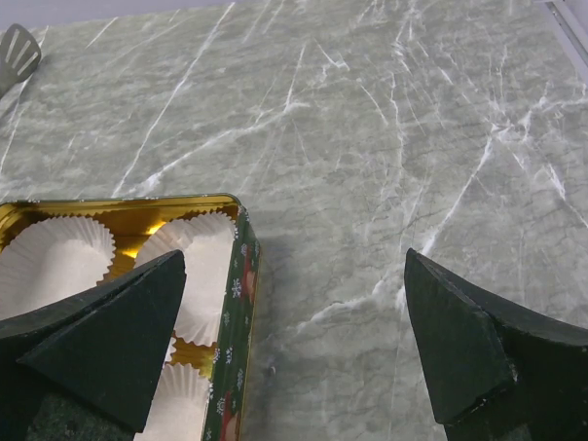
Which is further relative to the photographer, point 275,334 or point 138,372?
point 275,334

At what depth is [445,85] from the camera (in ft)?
1.097

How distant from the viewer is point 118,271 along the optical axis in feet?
0.796

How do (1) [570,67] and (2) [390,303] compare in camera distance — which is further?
(1) [570,67]

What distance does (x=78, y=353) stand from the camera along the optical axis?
0.273 ft

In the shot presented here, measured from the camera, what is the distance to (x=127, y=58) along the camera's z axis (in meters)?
0.423

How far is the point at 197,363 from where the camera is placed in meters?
0.204

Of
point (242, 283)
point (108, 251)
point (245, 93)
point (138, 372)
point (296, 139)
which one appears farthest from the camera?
point (245, 93)

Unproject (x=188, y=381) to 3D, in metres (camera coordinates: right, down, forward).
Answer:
(-0.056, 0.085, 0.205)

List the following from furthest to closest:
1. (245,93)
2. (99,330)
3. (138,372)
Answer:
(245,93) > (138,372) > (99,330)

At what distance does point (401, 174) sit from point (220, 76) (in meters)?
0.213

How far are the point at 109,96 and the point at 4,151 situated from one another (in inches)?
4.27

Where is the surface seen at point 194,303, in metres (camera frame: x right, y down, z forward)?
(-0.063, 0.053, 0.246)

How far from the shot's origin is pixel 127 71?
1.344 feet

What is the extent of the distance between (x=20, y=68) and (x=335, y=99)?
0.369m

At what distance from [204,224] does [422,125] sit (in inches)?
7.62

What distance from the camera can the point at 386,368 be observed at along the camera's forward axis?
217 millimetres

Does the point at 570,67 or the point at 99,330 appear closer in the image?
the point at 99,330

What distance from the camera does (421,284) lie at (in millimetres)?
126

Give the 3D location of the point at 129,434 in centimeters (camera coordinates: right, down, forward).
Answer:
(-4.5, 5.9, 10.7)

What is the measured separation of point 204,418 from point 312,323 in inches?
3.53

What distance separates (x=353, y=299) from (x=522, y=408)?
17.6 centimetres

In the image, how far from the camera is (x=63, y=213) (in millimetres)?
261
